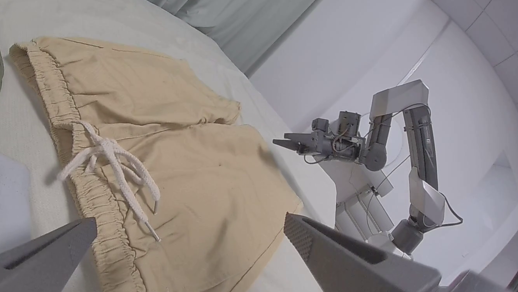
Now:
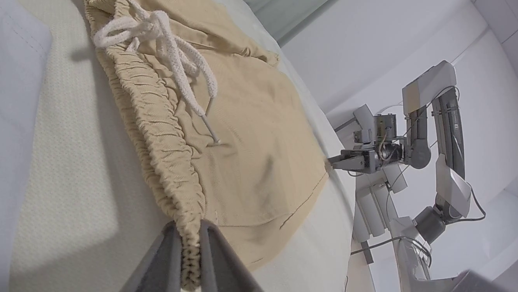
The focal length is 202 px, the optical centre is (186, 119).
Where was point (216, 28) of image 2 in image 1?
[169, 113]
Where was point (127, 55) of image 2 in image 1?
[85, 176]
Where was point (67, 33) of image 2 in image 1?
[39, 160]
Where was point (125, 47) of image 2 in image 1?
[84, 168]
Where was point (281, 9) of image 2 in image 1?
[247, 41]
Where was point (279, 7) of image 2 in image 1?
[245, 39]
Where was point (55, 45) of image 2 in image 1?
[32, 174]
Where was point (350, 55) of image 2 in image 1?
[318, 74]
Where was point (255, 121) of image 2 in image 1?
[211, 190]
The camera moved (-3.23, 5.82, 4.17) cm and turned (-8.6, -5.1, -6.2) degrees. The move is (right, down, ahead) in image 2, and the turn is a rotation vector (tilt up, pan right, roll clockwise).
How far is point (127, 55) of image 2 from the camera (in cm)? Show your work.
Same point in image 1: (85, 176)
Lens distortion: too large to triangulate
Depth ≈ 12.6 cm
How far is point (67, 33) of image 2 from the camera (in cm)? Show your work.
Same point in image 1: (39, 160)
Lens distortion: too large to triangulate
Depth ≈ 12.4 cm
